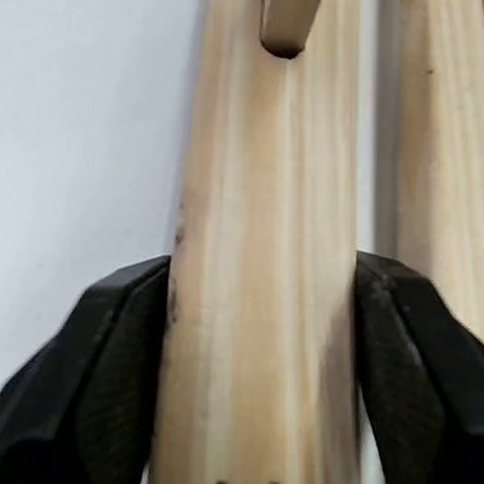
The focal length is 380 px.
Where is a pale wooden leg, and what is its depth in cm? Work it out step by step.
Position in the image: (271, 166)
Opposite edges: (181, 189), (355, 190)
Apparent size = √((355 - 181)² + (190 - 189)²) = 174 px
Physical size ≈ 4.1 cm
Depth = focal length · physical size / apparent size = 380 · 4.1 / 174 = 9.0 cm
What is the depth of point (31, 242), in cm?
10.4
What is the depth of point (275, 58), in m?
0.094
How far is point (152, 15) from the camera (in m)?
0.122
